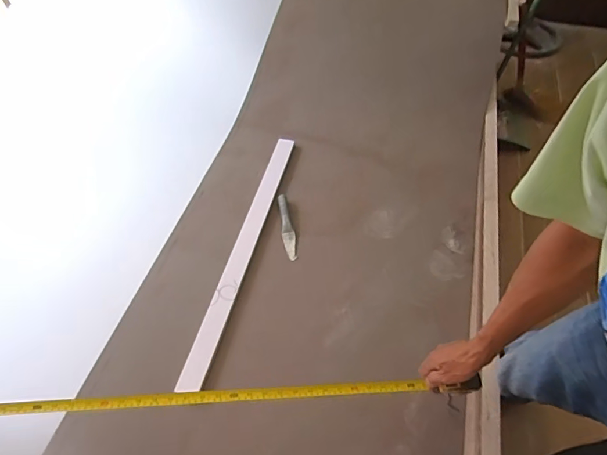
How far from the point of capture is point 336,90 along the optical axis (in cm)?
161.0

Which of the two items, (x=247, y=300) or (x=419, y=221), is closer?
(x=247, y=300)

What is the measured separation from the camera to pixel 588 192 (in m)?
0.34

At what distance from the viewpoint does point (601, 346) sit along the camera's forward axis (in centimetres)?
58.1

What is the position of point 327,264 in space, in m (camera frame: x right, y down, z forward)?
(0.062, 0.096, 1.075)

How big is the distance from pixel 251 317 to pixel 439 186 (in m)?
0.73

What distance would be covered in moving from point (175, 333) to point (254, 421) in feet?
1.06

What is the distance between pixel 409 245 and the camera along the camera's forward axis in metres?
1.12

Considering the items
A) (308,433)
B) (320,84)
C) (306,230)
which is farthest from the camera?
(320,84)

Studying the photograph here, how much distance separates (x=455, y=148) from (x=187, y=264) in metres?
1.00

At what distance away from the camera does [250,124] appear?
4.463ft

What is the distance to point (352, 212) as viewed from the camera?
1.19 metres

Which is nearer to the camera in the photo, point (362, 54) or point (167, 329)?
point (167, 329)

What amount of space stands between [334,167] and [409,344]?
644 millimetres

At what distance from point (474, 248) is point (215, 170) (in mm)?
768

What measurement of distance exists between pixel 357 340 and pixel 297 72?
1.03 metres

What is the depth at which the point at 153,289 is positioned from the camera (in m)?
1.03

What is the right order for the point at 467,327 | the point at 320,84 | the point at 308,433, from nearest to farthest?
the point at 308,433, the point at 467,327, the point at 320,84

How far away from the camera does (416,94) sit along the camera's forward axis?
5.879 ft

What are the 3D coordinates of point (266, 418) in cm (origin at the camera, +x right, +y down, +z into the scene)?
(-7.5, 38.1, 82.1)

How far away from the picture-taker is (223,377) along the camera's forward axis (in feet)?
2.92

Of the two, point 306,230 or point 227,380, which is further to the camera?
point 306,230

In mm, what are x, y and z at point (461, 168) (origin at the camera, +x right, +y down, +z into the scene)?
(521, -195, 1384)
